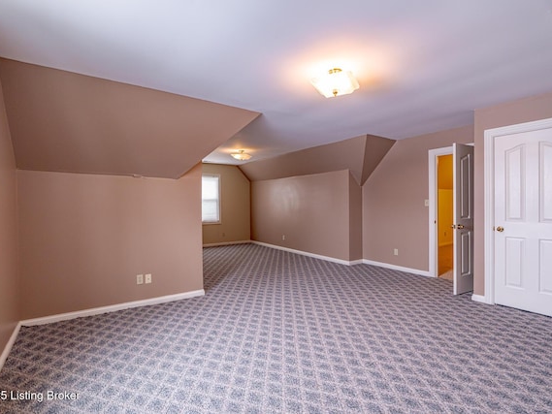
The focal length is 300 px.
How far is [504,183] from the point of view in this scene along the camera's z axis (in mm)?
3478

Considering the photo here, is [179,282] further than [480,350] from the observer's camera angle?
Yes

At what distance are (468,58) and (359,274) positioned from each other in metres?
3.70

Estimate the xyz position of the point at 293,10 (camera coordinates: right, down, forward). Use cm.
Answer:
(10, -115, 174)

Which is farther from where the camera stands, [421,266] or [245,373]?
[421,266]

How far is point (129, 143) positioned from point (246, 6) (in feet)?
7.33

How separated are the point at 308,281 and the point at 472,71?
3466mm

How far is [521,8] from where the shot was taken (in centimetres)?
174

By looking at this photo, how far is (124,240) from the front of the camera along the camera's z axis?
370cm

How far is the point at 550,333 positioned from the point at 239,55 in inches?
148

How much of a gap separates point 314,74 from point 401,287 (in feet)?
10.9

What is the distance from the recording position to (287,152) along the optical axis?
6.51 meters

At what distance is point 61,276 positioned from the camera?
11.0ft

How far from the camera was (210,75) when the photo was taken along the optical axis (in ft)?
8.53

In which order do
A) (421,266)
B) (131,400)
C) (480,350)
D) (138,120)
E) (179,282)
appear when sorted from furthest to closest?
(421,266), (179,282), (138,120), (480,350), (131,400)

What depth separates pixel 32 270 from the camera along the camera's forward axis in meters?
3.21

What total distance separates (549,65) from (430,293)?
2883mm

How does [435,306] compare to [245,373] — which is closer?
[245,373]

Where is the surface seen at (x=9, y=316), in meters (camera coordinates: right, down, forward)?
(-2.37, 0.97, 2.71)

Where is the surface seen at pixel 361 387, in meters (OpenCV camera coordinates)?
(0.58, 1.23, 2.03)

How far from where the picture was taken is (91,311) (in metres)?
3.47

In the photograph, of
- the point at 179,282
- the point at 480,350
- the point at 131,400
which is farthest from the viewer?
the point at 179,282

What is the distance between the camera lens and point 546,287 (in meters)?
3.19
